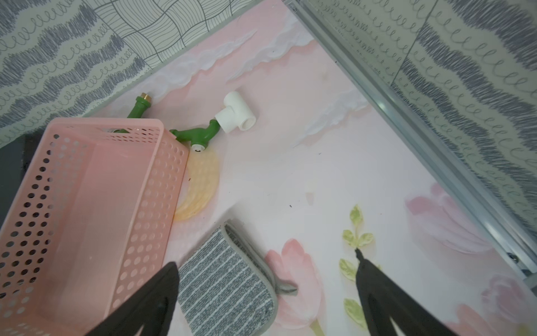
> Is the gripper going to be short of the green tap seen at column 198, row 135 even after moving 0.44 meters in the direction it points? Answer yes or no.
No.
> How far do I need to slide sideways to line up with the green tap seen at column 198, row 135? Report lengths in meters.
Left by 0.128 meters.
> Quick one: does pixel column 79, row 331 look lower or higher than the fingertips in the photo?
Lower.
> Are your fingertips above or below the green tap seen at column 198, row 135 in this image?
Below.
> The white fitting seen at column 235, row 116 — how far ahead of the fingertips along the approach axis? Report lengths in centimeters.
27.8 centimeters.
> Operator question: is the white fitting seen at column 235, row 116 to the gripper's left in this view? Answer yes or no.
Yes.
